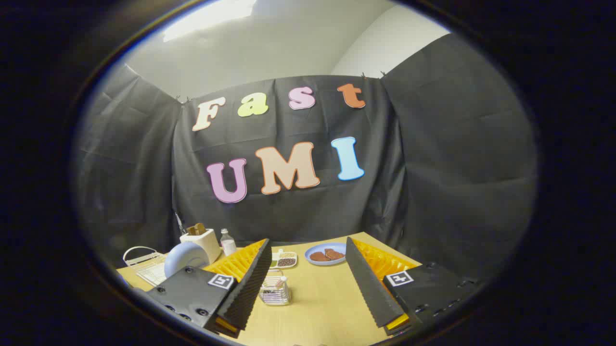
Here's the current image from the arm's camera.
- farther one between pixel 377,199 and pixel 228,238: pixel 377,199
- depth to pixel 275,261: 55 centimeters
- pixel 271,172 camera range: 96 centimeters
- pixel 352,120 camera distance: 101 centimeters
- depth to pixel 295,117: 100 centimeters
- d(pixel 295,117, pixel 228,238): 93 centimeters
